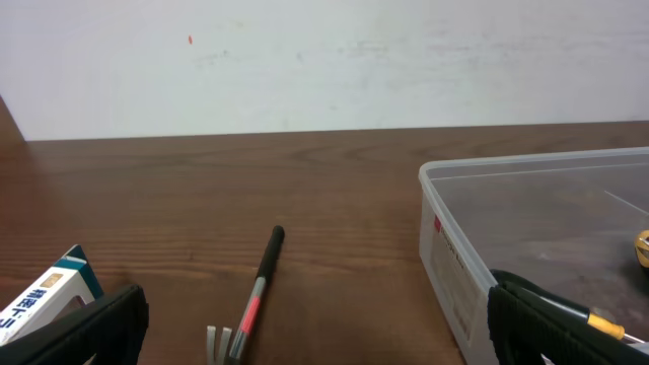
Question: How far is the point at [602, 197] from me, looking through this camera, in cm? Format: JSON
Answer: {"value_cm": 33.7}

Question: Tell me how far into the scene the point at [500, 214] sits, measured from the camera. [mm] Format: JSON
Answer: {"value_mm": 331}

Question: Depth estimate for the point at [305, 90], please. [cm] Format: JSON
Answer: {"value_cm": 58.4}

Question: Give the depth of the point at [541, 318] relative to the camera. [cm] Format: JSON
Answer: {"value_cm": 6.9}

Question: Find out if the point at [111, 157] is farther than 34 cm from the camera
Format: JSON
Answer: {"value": true}

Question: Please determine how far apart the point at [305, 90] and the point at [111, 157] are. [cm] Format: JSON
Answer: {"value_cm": 35.5}

